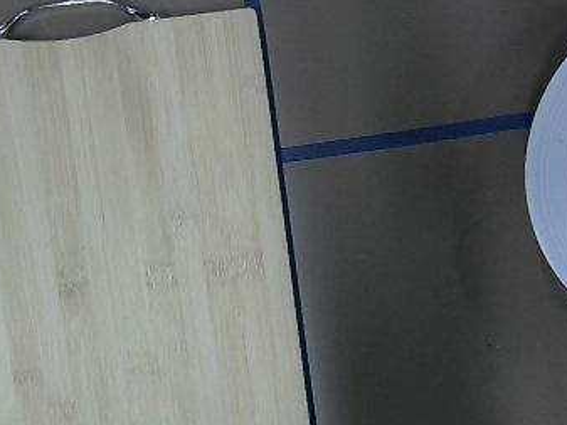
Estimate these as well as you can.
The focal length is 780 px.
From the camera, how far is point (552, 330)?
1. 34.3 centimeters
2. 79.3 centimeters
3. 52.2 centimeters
3. 52.2 centimeters

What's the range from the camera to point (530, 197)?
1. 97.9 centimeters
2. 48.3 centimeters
2. 48.3 centimeters

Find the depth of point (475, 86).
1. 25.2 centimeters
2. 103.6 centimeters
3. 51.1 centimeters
3. 51.1 centimeters

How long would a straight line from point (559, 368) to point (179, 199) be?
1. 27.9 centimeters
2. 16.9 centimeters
1. 27.9 centimeters

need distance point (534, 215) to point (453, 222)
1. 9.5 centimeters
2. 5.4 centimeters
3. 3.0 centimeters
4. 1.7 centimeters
2. 5.4 centimeters

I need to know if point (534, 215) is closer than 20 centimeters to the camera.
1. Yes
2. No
2. No

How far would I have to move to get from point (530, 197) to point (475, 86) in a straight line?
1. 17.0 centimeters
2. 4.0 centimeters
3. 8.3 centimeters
3. 8.3 centimeters

